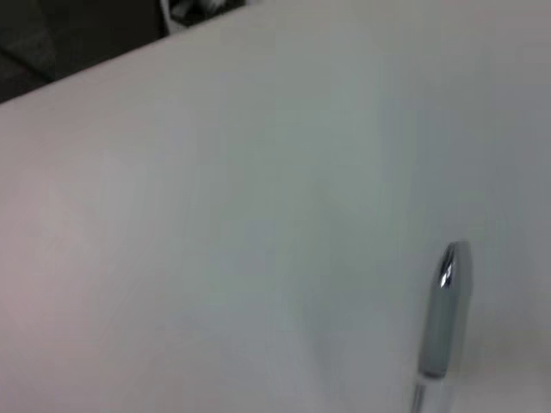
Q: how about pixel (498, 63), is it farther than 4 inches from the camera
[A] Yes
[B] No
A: A
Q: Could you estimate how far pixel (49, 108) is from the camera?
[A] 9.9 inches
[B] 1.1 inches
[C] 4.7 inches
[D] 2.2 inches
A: A
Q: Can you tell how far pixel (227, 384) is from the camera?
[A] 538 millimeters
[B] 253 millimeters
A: B
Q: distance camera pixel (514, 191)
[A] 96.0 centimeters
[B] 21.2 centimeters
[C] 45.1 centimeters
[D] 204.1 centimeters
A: B
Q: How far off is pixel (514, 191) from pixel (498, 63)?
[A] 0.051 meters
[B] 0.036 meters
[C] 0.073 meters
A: A
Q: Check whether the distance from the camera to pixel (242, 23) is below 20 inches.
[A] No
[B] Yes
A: B
